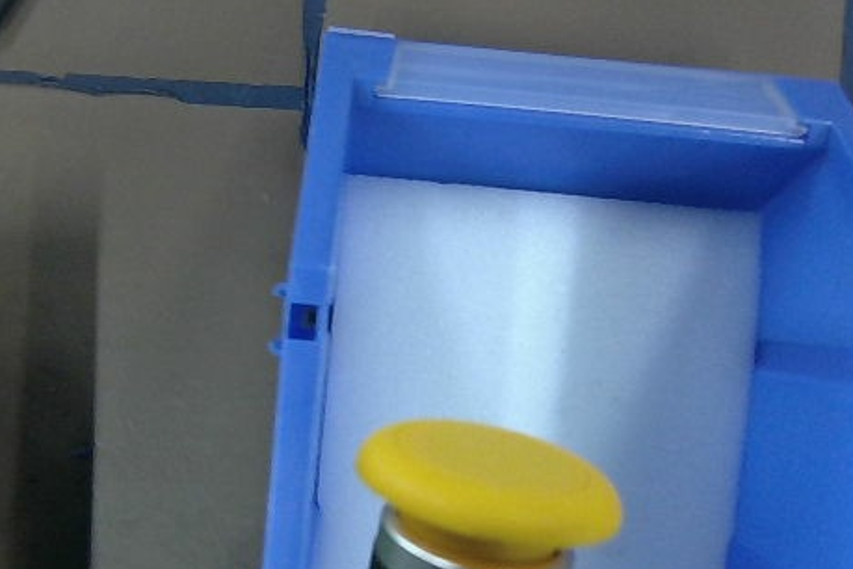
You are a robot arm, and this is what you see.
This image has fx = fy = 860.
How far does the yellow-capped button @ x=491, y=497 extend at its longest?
roughly 4.4 cm
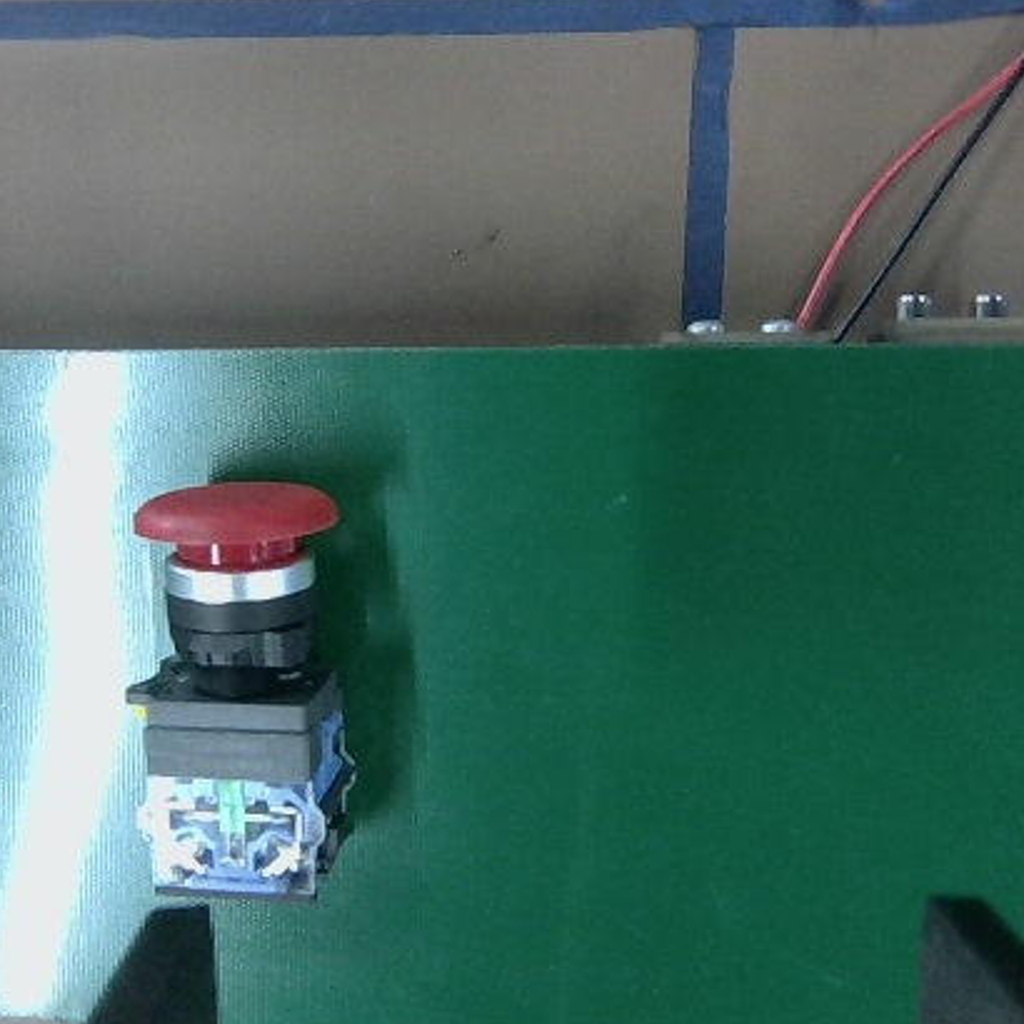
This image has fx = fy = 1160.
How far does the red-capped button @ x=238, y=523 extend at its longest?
roughly 3.8 cm
